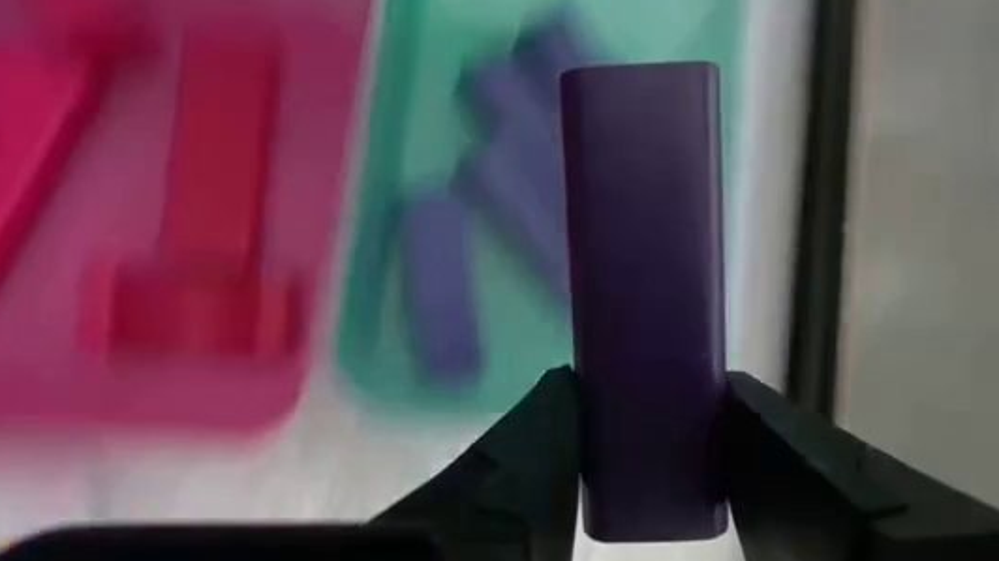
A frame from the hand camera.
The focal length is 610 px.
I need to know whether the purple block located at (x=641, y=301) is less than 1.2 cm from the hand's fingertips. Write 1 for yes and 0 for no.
0

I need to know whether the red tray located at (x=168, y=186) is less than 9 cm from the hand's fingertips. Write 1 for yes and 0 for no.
0

